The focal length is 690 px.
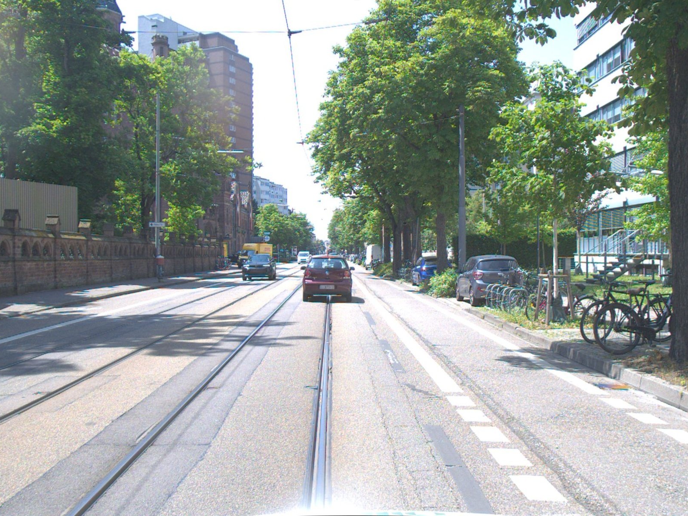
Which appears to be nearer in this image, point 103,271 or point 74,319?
point 74,319

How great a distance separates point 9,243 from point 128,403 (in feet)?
62.9

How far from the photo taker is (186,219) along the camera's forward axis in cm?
6035

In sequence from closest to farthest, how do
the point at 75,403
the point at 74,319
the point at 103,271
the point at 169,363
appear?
the point at 75,403, the point at 169,363, the point at 74,319, the point at 103,271

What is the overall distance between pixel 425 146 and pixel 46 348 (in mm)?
18770

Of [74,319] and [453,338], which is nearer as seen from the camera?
[453,338]

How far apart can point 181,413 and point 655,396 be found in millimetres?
5376

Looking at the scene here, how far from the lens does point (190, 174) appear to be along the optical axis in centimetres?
4876

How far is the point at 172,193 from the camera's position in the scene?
159 feet

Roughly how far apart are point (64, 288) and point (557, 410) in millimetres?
25533

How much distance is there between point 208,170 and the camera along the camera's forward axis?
4966 cm

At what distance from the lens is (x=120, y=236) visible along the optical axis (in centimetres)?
3712

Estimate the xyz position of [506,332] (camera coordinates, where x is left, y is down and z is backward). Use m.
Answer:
(-3.35, 1.46, -14.25)

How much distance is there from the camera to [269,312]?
60.0 ft

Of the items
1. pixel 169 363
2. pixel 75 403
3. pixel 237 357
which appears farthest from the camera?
pixel 237 357

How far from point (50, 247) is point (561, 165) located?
2086cm

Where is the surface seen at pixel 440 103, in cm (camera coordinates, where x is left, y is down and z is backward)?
(-380, -577, -2721)

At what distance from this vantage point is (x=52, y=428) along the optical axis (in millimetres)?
6354

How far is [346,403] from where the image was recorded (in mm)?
7395

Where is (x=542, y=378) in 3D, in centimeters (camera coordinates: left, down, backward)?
(-256, 147, -891)

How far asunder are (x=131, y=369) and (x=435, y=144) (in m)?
20.4

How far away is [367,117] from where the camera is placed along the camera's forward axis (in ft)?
96.6

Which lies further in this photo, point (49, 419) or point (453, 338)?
point (453, 338)
